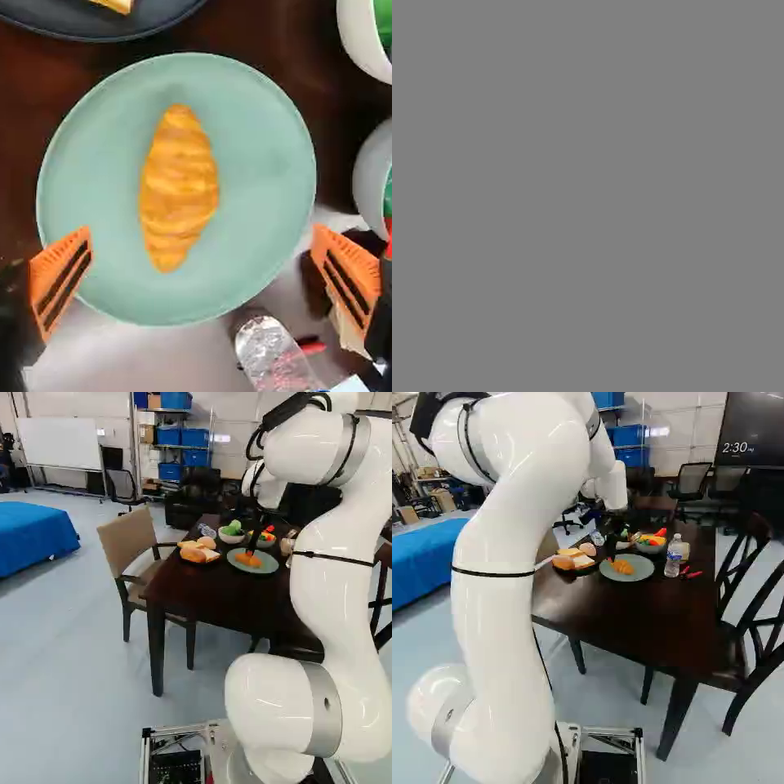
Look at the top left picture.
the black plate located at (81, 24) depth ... 20.0cm.
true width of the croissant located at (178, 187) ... 6.5cm.
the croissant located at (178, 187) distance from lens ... 21.7cm.
